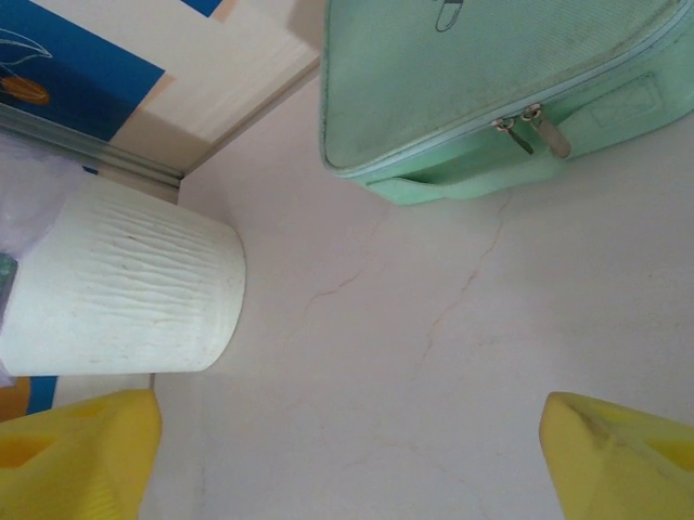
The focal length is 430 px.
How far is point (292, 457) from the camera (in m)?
0.426
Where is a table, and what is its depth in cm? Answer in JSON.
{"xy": [434, 337], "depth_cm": 33.8}
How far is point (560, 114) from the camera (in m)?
0.234
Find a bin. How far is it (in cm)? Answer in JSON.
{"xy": [120, 294], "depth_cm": 44.4}
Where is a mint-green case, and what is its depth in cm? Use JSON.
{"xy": [488, 88], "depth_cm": 24.5}
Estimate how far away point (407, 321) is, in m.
0.361
